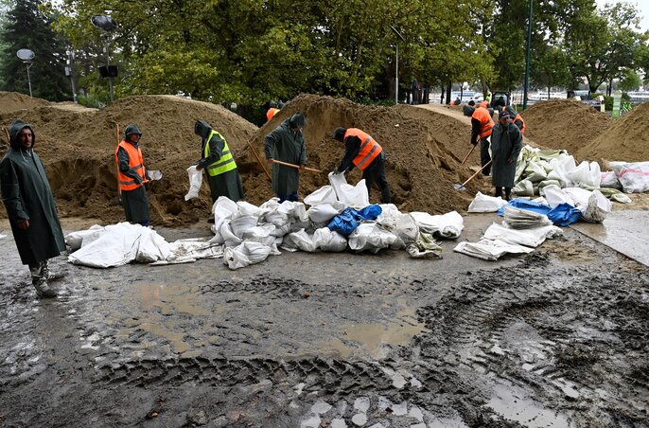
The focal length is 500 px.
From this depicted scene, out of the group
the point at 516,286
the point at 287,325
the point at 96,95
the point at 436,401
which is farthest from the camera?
the point at 96,95

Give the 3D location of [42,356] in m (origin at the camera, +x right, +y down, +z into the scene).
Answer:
(-2.06, 1.04, 3.64)

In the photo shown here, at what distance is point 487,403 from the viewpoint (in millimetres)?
2971

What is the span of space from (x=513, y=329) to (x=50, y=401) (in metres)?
3.32

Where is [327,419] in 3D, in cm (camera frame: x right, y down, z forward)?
(2, 117, 285)

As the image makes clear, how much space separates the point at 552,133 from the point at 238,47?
1085cm

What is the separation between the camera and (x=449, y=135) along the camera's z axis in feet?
49.0

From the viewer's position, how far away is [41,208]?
15.7 feet

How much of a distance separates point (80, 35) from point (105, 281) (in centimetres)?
1418

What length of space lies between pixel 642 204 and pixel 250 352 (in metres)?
8.07

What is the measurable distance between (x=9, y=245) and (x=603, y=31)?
33.3 meters

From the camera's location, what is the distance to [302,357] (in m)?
3.53

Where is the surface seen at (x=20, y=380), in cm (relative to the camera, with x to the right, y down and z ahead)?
(-202, 110, 331)

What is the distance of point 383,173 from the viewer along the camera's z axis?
7.88m

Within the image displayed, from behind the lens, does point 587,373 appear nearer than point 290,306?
Yes

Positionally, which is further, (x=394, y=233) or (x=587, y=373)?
(x=394, y=233)

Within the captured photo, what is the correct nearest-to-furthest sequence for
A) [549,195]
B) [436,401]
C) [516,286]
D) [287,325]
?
[436,401] → [287,325] → [516,286] → [549,195]

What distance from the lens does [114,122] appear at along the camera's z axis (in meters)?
12.8

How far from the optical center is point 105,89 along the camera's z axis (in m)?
28.7

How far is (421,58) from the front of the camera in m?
20.0

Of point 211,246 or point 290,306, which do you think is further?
point 211,246

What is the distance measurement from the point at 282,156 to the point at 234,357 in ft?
14.7

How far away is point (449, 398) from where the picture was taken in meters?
3.02
